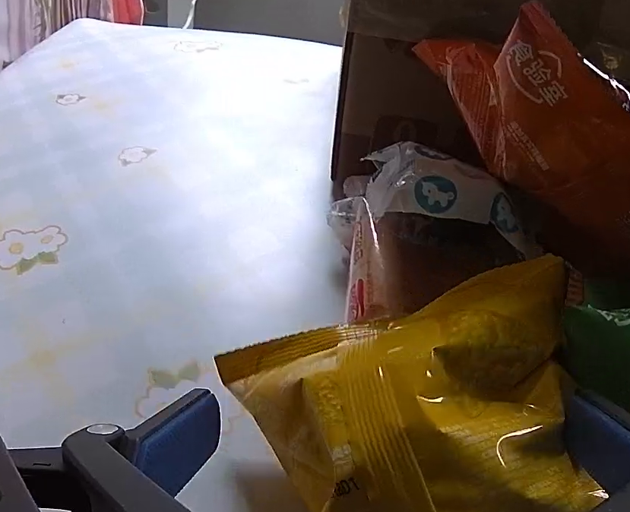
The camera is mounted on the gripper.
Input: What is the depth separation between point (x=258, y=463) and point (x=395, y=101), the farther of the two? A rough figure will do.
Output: 10 cm
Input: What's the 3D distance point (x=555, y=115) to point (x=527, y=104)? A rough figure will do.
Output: 1 cm
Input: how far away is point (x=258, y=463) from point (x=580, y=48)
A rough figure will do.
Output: 25 cm
